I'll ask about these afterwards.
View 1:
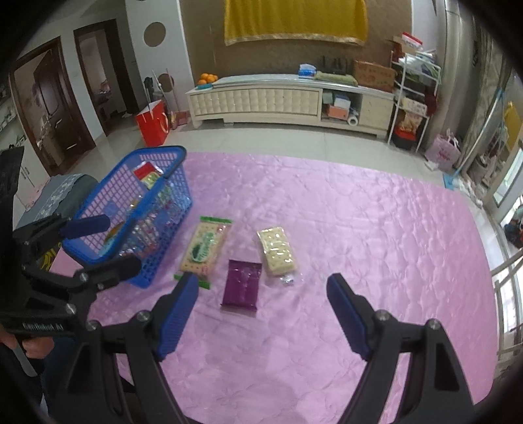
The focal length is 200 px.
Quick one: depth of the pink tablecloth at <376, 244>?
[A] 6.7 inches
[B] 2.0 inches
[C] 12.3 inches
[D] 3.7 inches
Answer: [C]
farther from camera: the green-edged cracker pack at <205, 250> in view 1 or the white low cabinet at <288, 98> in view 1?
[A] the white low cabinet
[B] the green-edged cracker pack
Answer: [A]
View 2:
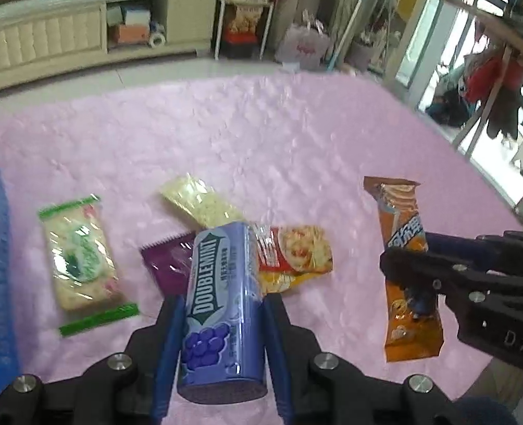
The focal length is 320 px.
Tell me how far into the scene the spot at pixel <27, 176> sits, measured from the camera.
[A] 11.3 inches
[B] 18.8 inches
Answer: [A]
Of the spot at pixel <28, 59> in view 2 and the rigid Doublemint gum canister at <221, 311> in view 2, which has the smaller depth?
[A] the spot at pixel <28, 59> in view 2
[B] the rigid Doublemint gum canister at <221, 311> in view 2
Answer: [B]
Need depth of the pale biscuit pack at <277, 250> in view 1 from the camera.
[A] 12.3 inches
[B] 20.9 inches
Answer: [A]
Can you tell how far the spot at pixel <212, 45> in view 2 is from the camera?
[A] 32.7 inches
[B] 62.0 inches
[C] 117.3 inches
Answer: [B]
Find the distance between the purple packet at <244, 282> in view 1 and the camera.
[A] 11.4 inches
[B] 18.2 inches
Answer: [A]
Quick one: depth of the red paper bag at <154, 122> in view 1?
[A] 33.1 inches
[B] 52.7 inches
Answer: [B]
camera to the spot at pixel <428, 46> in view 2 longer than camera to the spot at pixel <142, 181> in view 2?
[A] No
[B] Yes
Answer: [B]
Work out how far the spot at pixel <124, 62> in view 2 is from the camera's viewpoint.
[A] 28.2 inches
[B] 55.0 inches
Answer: [B]
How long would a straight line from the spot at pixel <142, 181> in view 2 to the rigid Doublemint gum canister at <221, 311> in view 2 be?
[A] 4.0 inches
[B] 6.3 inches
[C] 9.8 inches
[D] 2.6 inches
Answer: [C]
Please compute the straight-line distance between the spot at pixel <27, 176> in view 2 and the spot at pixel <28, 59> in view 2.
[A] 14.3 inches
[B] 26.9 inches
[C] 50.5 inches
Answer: [C]
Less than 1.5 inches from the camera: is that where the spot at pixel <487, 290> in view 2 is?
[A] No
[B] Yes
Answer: [A]
